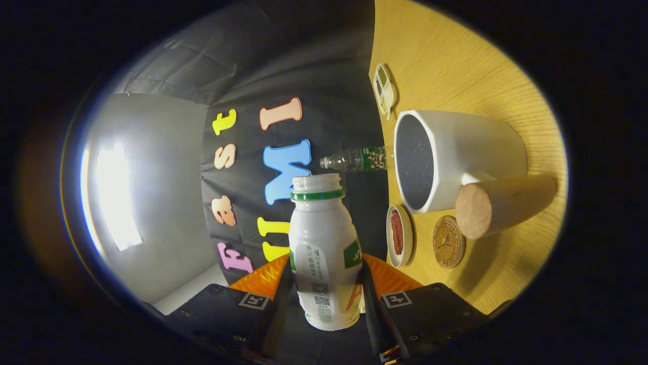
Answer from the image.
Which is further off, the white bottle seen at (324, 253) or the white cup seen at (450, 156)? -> the white bottle
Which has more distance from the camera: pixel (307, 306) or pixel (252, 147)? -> pixel (252, 147)
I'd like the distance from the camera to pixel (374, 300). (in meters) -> 0.068 metres
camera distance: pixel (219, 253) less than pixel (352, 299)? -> nope
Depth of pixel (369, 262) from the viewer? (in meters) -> 0.114 metres
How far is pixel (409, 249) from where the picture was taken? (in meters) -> 0.335 metres
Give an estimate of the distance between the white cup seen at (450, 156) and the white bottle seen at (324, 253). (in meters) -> 0.100 metres
